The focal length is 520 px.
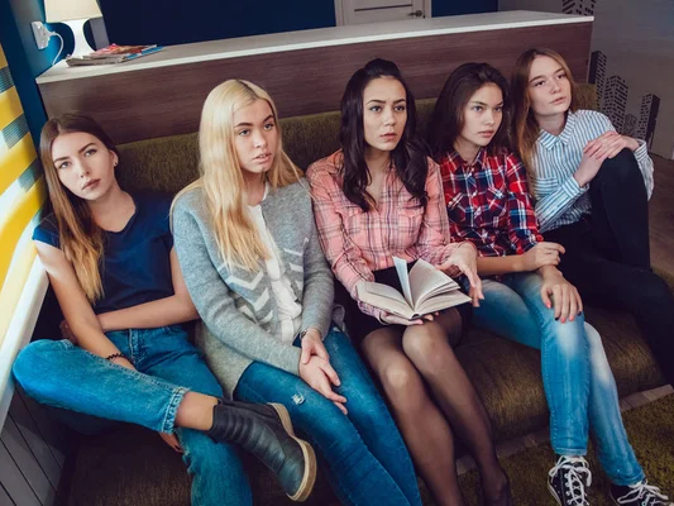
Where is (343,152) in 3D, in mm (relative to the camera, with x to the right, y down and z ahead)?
(18, -296, 1522)

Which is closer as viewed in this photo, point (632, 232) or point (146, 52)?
point (632, 232)

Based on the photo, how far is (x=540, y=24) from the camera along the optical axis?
2.11 meters

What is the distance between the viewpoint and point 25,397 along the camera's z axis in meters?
1.24

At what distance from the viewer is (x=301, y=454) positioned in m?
1.07

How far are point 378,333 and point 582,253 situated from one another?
70 cm

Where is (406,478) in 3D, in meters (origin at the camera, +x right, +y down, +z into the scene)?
(0.15, 0.50, 1.15)

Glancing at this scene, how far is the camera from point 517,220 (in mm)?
1599

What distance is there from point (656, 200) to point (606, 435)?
2251 millimetres

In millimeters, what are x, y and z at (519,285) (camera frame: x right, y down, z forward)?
(522, 93, 1494)

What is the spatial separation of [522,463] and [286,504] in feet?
2.22

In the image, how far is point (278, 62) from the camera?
74.3 inches

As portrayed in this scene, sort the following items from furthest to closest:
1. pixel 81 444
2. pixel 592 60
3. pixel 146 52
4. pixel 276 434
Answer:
pixel 592 60, pixel 146 52, pixel 81 444, pixel 276 434

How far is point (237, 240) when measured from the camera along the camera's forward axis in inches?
51.1

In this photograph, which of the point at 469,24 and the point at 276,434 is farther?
the point at 469,24

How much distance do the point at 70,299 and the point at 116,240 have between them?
0.19 m

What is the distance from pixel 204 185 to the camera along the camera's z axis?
52.6 inches

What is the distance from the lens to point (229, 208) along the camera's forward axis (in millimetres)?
1307

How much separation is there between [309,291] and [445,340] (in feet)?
1.25

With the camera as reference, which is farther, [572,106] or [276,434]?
[572,106]

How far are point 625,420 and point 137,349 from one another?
141 centimetres

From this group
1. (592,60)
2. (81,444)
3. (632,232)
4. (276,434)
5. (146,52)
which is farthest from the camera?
(592,60)

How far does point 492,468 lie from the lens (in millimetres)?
1192
